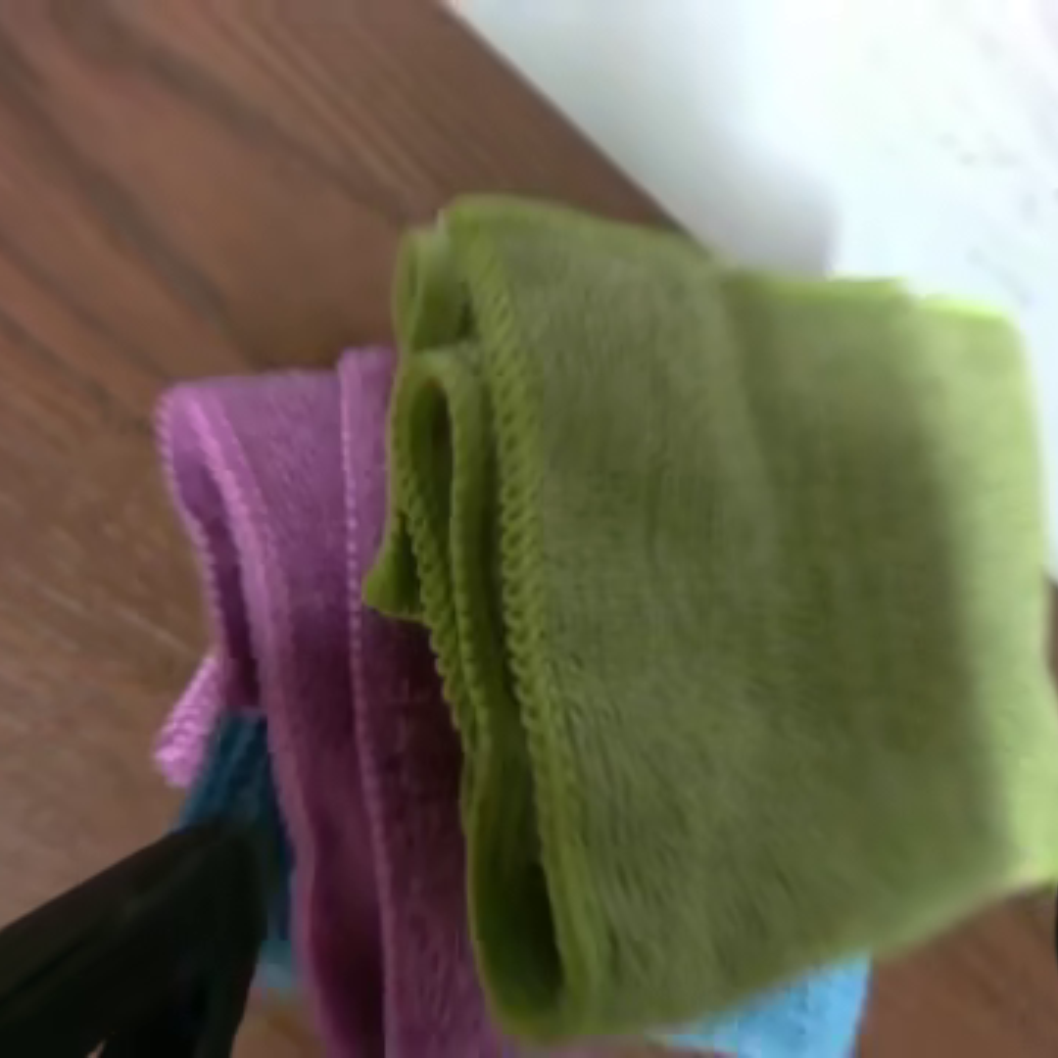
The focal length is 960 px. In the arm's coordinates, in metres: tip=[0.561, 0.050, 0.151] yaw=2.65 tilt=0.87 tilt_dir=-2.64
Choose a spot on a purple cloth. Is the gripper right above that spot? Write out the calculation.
Purple cloth: at (274, 436)
Where the gripper would land: (434, 831)
Offset right in the picture: about -0.026 m
Offset up in the picture: about 0.061 m
Picture right, in the arm's axes = (cos(yaw), sin(yaw)) = (cos(2.65), sin(2.65)) = (-0.882, 0.472)
Picture up, in the arm's axes = (-sin(yaw), cos(yaw)) = (-0.472, -0.882)
Move = offset right * picture right + offset up * picture up = -0.026 * (-0.882, 0.472) + 0.061 * (-0.472, -0.882) = (-0.006, -0.066) m
New position = tip + move = (0.561, 0.050) + (-0.006, -0.066) = (0.555, -0.016) m
Distance to move = sqrt((-0.006)^2 + (-0.066)^2) = 0.066 m
Lined up (within 0.02 m)? 0.066 >= 0.02, so no
